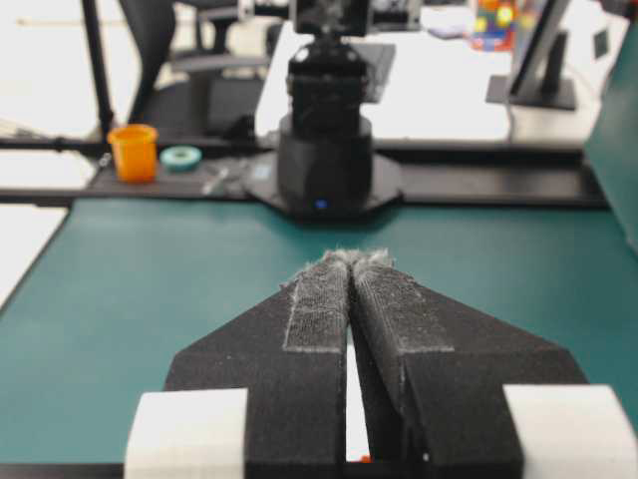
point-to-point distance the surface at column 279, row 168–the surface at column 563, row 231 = 35.3 cm
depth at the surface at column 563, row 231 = 77.3 cm
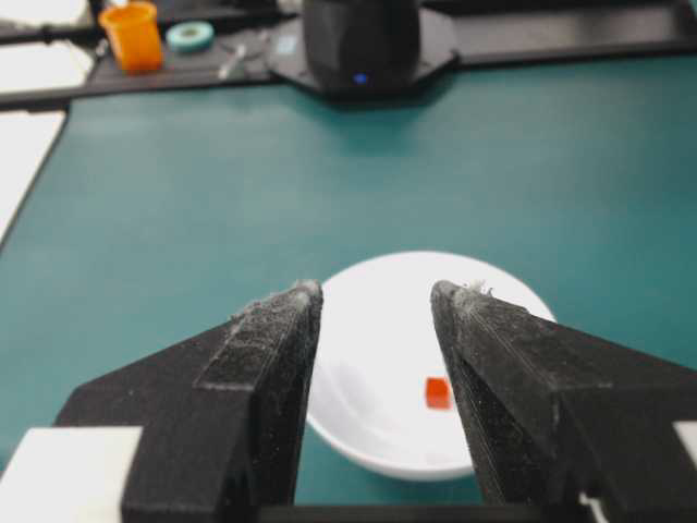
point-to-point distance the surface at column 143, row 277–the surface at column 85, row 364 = 8.7 cm
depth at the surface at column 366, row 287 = 44.0 cm
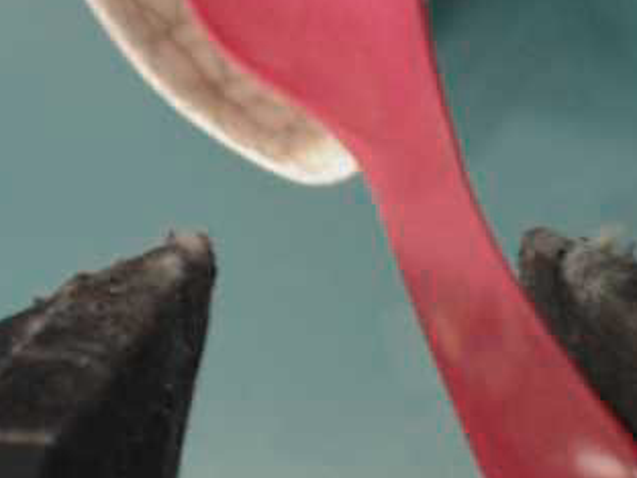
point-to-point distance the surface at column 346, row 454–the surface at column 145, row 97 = 7.7 cm
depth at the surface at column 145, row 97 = 24.5 cm
